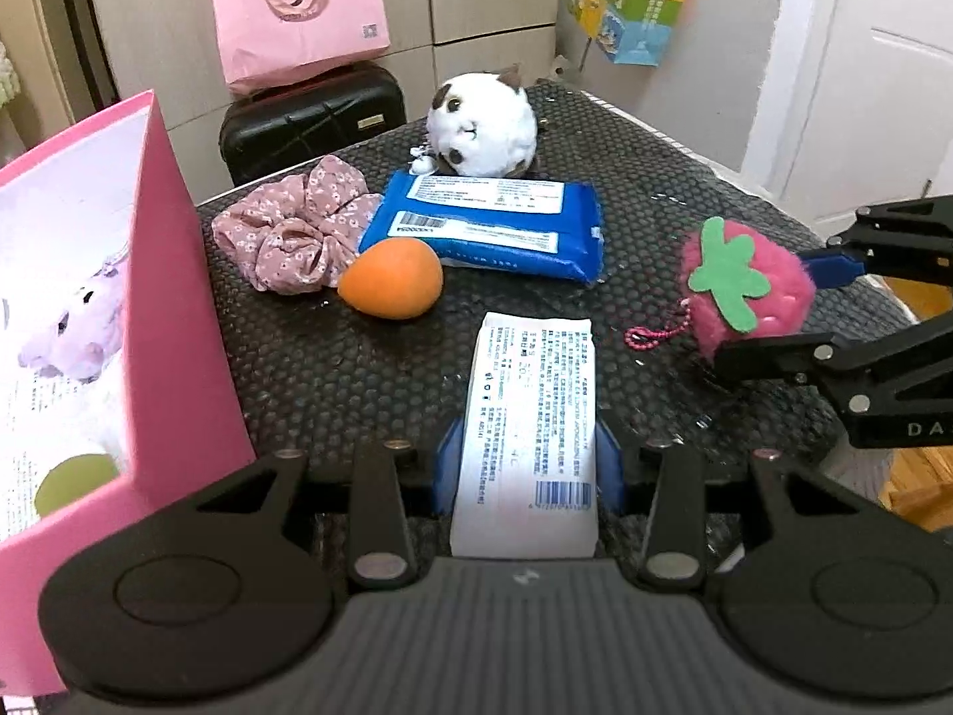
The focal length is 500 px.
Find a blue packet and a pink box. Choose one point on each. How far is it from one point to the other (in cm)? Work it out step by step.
Blue packet: pixel (522, 226), depth: about 27.1 cm
Pink box: pixel (185, 419), depth: about 11.8 cm
Difference across the image: about 12.5 cm
Depth difference = 27.1 - 11.8 = 15.3 cm
Straight-line distance = sqrt(difference across the image^2 + depth difference^2) = sqrt(12.5^2 + 15.3^2) = 19.8 cm
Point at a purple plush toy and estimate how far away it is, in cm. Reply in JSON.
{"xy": [96, 331], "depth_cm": 17.7}
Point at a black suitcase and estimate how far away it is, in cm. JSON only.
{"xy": [285, 127], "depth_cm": 75.2}
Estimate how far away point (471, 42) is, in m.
1.06
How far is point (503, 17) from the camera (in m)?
1.06
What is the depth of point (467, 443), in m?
0.14
